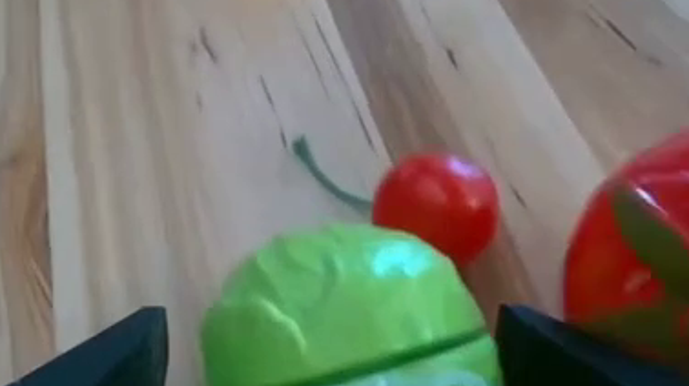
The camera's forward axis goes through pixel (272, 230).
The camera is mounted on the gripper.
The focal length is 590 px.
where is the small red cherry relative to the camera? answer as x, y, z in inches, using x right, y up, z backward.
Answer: (1.2, 0.2, -4.5)
